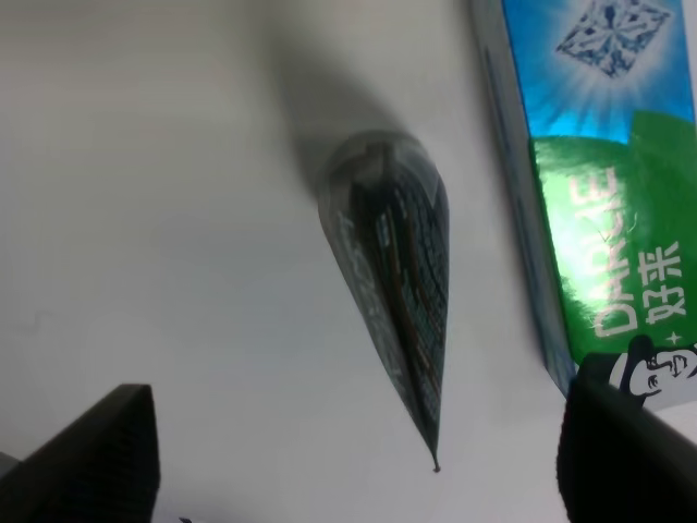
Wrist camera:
Find the box. Give the pixel, then the depth in millimetres. (588, 163), 222 mm
